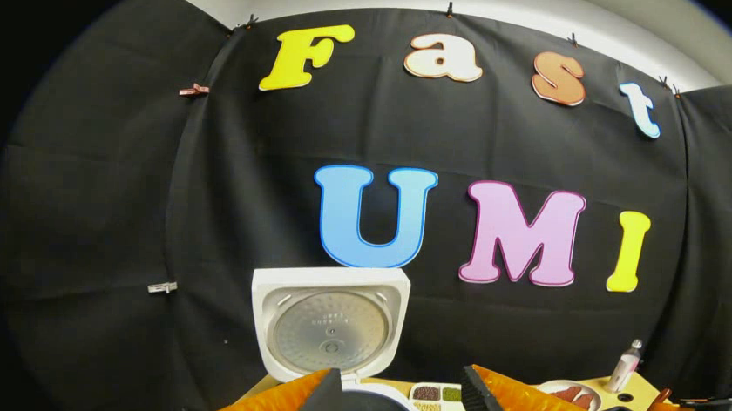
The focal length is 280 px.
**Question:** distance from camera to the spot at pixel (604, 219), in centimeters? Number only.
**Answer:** 59

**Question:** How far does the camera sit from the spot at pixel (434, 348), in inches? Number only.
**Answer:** 25

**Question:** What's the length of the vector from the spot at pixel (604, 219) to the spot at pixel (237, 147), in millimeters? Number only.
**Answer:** 1130

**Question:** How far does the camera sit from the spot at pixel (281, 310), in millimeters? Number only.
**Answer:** 358

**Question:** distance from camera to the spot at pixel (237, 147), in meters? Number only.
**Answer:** 0.80

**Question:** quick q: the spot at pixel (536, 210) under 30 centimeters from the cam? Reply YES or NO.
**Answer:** NO

